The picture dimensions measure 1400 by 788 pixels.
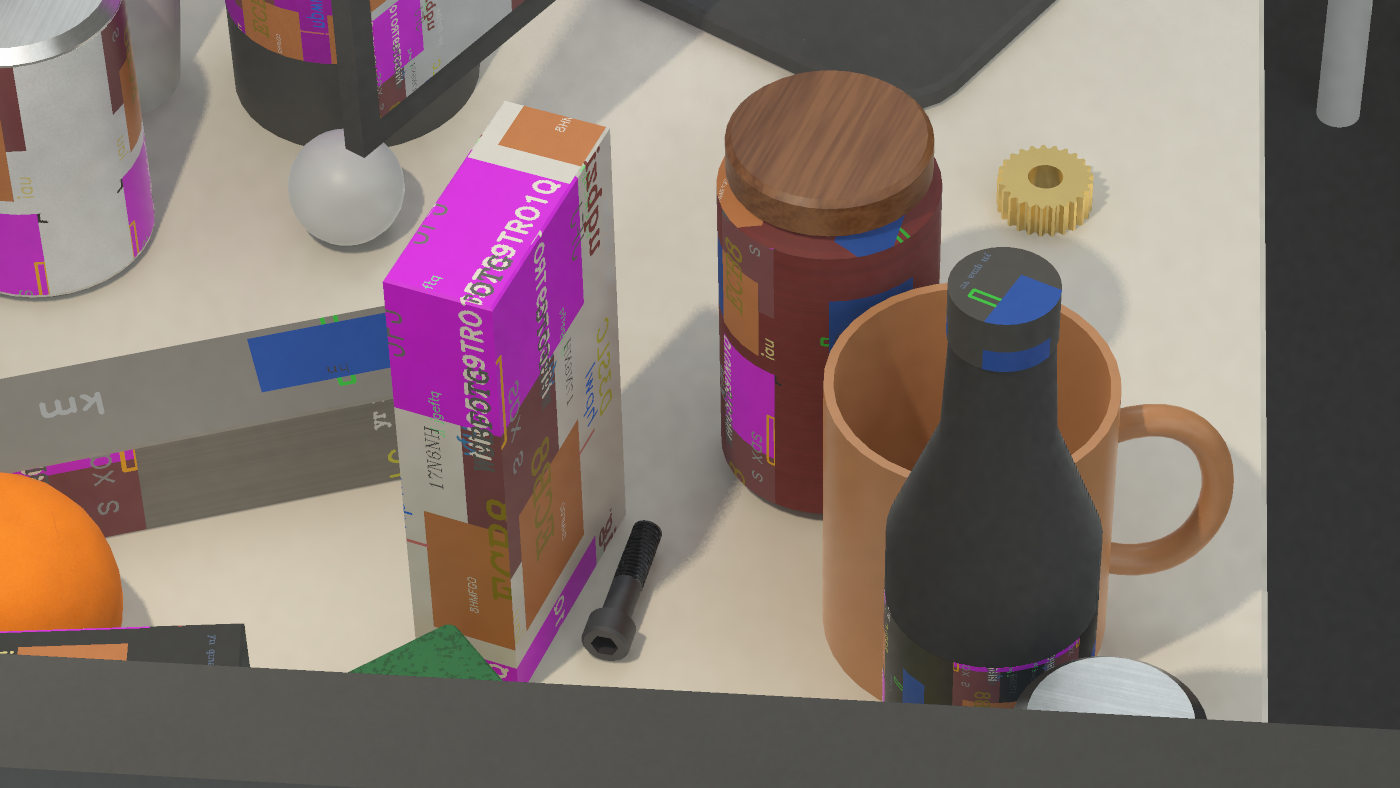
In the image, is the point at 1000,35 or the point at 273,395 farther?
the point at 1000,35

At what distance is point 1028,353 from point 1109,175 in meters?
0.389

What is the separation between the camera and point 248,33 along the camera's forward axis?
5.006 ft

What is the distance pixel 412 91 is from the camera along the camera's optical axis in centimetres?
141.8

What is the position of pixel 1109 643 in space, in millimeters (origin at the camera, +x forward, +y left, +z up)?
(1371, -128, -78)

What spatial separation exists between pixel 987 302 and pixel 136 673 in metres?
0.577

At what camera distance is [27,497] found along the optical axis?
1323mm

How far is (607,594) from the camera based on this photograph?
54.18 inches

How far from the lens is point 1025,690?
3.881 ft

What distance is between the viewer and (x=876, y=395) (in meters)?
1.356

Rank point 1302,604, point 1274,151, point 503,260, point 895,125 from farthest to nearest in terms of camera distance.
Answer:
1. point 1274,151
2. point 1302,604
3. point 895,125
4. point 503,260

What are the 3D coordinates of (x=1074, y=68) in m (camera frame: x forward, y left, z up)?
(1.569, -0.134, 0.116)

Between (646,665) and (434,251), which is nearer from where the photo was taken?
(434,251)

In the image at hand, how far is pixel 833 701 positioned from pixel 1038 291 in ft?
1.870

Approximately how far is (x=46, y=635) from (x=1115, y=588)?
0.339 metres

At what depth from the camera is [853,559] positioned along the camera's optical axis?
1.324 meters

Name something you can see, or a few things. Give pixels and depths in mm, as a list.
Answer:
- gear (1044, 190): 1504 mm
- jar (812, 256): 1328 mm

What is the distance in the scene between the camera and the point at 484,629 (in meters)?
1.341
